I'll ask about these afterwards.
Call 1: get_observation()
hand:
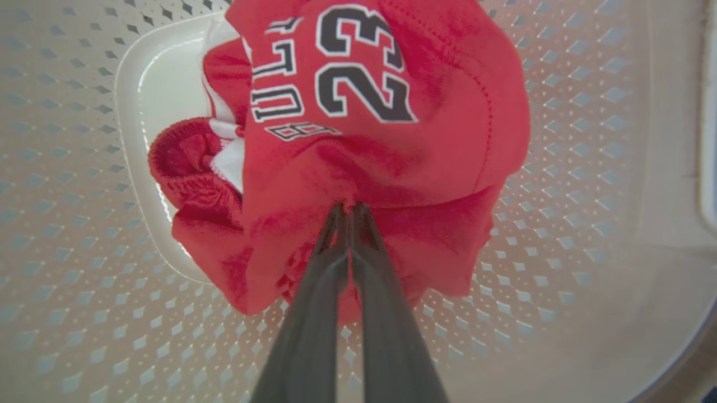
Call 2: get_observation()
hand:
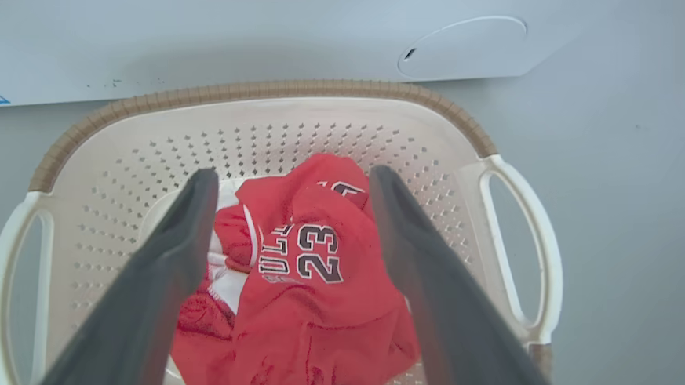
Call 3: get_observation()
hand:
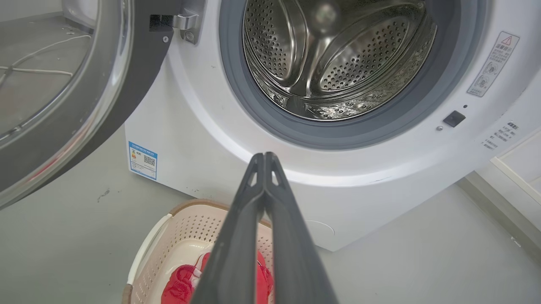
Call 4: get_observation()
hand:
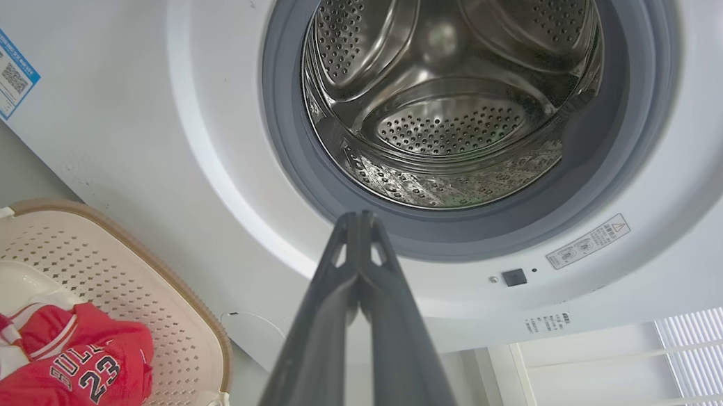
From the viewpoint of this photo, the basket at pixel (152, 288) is 0.402 m away.
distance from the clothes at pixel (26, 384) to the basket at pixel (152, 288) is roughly 0.135 m
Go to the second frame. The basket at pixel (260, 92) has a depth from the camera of 0.257 m.
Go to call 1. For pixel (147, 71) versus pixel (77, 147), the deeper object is pixel (147, 71).
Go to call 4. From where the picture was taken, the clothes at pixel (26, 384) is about 0.295 m away.
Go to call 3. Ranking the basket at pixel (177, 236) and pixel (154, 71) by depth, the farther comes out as the basket at pixel (177, 236).
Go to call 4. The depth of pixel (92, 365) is 0.328 m.
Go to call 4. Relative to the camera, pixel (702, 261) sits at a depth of 0.312 m.
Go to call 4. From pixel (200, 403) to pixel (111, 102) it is 0.352 m.
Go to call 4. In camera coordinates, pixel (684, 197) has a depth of 0.295 m.
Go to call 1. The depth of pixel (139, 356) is 0.138 m.
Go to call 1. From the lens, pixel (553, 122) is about 0.167 m away.
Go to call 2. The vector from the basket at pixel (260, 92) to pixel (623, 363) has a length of 0.452 m.
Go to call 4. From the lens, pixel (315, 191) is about 0.382 m away.
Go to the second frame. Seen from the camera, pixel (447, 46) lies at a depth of 0.340 m.
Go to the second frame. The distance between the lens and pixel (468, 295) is 0.070 m.
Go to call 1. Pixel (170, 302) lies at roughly 0.172 m from the camera.
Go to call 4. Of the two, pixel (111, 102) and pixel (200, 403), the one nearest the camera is pixel (111, 102).
